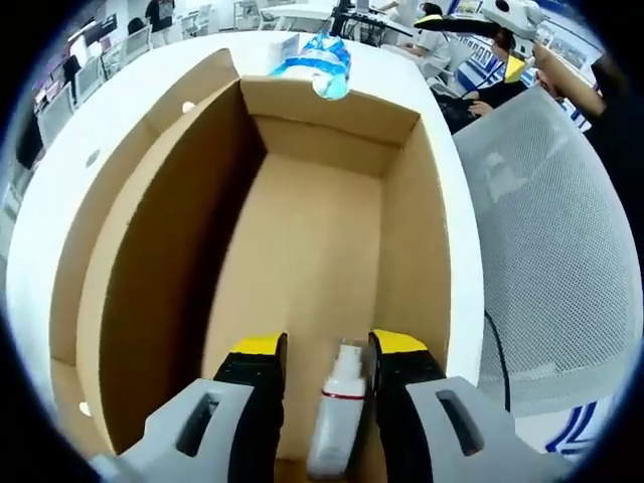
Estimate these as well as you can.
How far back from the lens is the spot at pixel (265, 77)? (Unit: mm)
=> about 124mm
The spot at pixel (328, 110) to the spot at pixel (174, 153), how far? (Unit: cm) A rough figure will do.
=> about 12cm
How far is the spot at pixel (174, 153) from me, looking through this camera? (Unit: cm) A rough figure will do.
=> about 9cm
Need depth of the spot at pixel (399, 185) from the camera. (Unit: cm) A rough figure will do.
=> about 17cm
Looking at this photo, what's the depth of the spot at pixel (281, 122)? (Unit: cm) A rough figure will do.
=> about 16cm
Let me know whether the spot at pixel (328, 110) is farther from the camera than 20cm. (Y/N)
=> N
